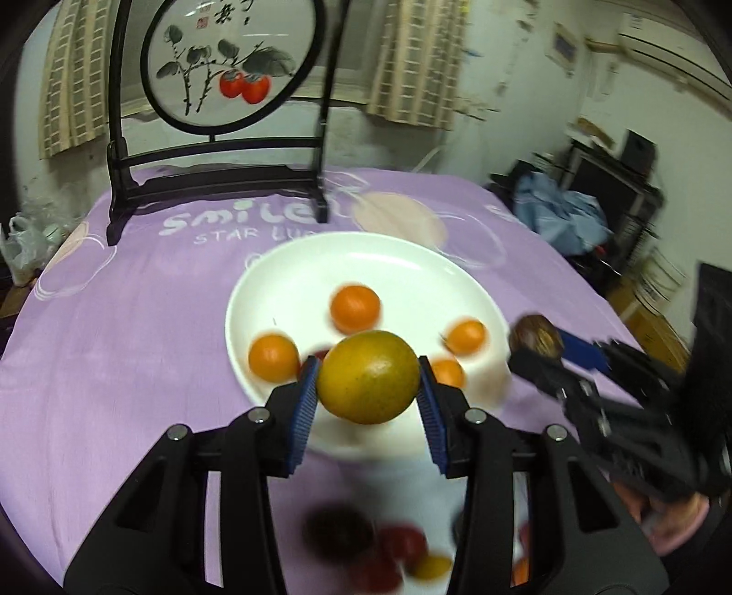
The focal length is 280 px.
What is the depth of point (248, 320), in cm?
21.9
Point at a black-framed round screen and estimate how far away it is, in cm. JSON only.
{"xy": [220, 69], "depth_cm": 25.3}
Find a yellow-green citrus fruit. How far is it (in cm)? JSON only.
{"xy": [368, 378], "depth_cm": 9.3}
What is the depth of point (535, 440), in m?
0.064
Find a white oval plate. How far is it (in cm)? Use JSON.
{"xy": [293, 275], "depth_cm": 27.9}
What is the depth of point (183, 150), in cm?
30.9
